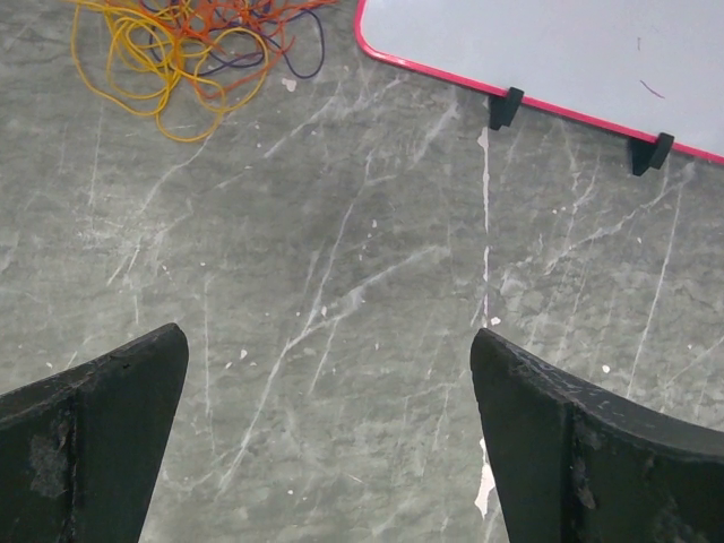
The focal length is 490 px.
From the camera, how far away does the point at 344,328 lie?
373mm

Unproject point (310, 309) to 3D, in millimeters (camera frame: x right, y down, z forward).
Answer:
(-39, 29, 369)

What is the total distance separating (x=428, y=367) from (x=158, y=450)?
0.281 meters

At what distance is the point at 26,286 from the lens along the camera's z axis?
0.319 m

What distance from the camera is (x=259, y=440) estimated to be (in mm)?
340

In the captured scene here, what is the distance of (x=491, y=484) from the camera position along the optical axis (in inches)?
14.92

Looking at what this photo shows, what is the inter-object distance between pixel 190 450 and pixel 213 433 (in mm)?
18

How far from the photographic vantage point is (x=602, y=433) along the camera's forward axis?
7.4cm

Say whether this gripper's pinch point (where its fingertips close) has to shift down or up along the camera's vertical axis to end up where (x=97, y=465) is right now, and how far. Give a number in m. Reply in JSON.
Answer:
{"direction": "down", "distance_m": 0.020}

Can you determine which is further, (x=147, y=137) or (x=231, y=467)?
(x=147, y=137)

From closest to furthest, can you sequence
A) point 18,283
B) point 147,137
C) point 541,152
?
1. point 18,283
2. point 147,137
3. point 541,152

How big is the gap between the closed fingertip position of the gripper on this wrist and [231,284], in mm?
225

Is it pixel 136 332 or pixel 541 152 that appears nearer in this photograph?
pixel 136 332

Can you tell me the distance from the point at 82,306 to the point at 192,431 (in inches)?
4.51

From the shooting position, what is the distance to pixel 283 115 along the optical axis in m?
0.395

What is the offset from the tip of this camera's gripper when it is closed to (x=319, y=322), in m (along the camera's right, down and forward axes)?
(-0.022, 0.020, 0.220)

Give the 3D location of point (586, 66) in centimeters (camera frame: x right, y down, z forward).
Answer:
(19.1, -17.5, 42.0)

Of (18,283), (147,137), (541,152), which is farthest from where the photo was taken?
(541,152)

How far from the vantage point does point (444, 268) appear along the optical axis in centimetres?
40.6

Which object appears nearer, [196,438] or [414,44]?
[196,438]

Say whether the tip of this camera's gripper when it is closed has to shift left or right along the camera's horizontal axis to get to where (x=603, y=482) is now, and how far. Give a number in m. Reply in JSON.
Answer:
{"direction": "right", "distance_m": 0.047}

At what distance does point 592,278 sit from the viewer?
443 millimetres

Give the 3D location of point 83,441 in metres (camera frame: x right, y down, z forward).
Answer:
(-0.052, 0.032, 0.089)

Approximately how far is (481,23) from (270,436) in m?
0.365

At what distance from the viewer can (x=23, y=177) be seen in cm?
33.2

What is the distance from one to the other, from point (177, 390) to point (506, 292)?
0.328m

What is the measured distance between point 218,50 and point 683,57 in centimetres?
39.0
